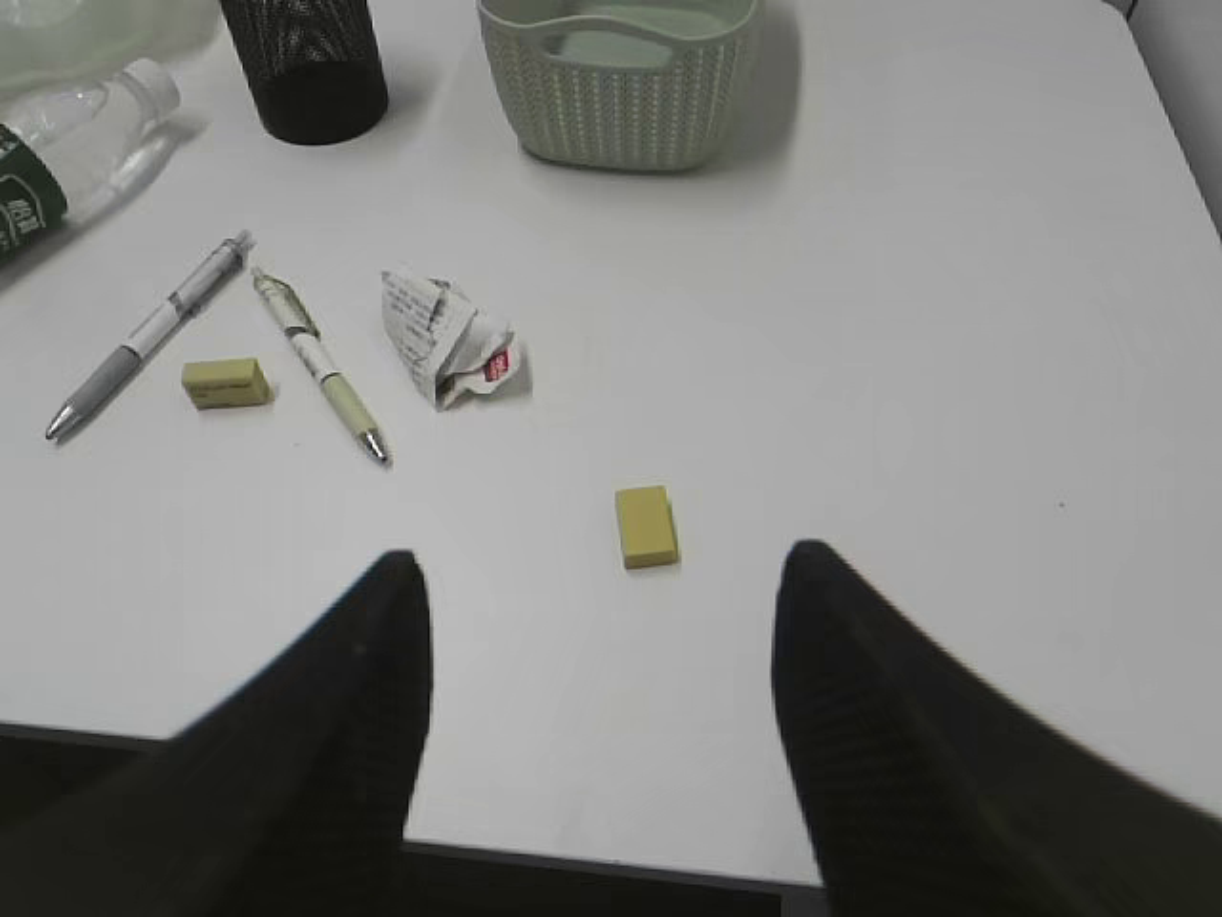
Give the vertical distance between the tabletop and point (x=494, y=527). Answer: 0.0 cm
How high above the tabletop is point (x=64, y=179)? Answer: 2.3 cm
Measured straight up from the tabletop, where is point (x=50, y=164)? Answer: 3.4 cm
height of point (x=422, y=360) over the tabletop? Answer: 1.6 cm
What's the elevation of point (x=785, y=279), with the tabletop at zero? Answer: 0.0 cm
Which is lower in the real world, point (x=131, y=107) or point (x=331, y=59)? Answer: point (x=131, y=107)
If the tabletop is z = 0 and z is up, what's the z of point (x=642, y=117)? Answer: 4.2 cm
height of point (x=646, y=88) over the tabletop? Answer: 6.0 cm
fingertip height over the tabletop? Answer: 22.4 cm
